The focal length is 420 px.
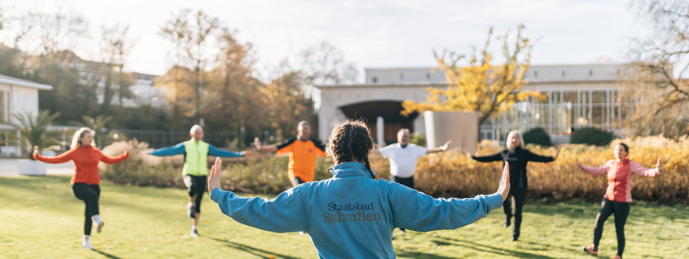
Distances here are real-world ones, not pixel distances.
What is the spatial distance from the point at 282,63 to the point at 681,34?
1315 inches

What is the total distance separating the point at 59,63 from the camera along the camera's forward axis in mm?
31922

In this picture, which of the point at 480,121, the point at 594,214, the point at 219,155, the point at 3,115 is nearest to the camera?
the point at 219,155

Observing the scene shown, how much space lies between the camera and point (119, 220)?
8523 mm

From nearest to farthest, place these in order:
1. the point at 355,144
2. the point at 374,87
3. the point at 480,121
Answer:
the point at 355,144, the point at 480,121, the point at 374,87

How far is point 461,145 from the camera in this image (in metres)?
13.6

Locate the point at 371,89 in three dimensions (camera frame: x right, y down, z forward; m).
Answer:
(2.26, -3.33, 35.00)

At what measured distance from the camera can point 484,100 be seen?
1880 cm

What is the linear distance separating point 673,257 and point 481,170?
5223 millimetres

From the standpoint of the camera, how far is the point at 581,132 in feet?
86.8

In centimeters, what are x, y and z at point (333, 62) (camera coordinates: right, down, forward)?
(-122, -752, 4716)

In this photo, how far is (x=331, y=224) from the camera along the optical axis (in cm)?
227

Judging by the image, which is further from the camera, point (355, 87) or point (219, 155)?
point (355, 87)

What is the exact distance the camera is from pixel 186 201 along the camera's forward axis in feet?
38.3

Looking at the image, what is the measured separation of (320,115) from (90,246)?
29.6 m

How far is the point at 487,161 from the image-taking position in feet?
22.8

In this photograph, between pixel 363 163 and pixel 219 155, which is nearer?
pixel 363 163

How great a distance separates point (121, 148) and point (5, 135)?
649cm

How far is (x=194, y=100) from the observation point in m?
33.5

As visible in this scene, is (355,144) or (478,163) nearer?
(355,144)

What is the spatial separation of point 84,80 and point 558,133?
127 feet

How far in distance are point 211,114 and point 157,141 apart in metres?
6.67

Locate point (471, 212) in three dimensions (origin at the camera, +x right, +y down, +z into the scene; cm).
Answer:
(69, 45, 229)
